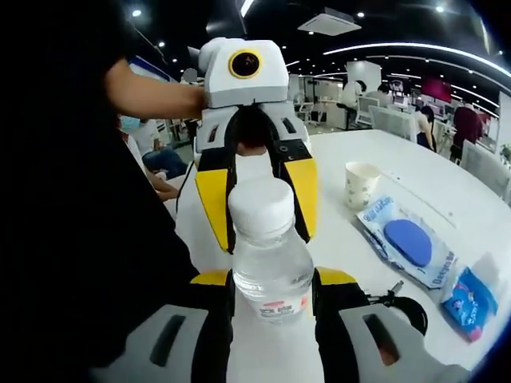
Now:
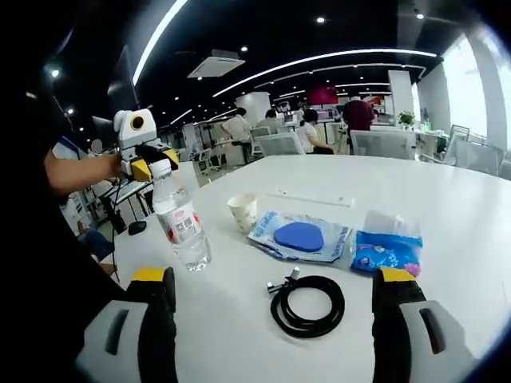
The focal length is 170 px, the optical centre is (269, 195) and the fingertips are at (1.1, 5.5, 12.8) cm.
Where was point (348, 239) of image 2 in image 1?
[453, 270]
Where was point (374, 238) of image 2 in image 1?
[473, 283]
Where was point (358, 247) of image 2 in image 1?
[457, 285]
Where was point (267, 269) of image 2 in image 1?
[367, 266]
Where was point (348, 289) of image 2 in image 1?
[431, 331]
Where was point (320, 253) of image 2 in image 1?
[424, 272]
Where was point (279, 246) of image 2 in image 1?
[386, 243]
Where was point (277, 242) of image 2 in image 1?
[386, 237]
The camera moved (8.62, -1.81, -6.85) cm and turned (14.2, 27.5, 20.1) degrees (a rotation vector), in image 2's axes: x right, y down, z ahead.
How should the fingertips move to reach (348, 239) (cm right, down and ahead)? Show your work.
Match in image 1: (453, 270)
Lens distortion: too large to triangulate
Estimated depth ≈ 31.9 cm
Right of the camera ≈ 16.5 cm
Down from the camera ≈ 9.4 cm
From the fingertips = (right, down, depth) - fingertips = (16.5, 9.4, 31.9) - (1.1, 5.5, 12.8) = (15.4, 3.9, 19.1) cm
Between the fingers? no
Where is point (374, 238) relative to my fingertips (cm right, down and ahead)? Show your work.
Match in image 1: (473, 283)
Lens distortion: too large to triangulate
Estimated depth ≈ 25.7 cm
Right of the camera ≈ 18.8 cm
Down from the camera ≈ 7.9 cm
From the fingertips = (right, down, depth) - fingertips = (18.8, 7.9, 25.7) - (1.1, 5.5, 12.8) = (17.7, 2.4, 12.9) cm
Between the fingers? no
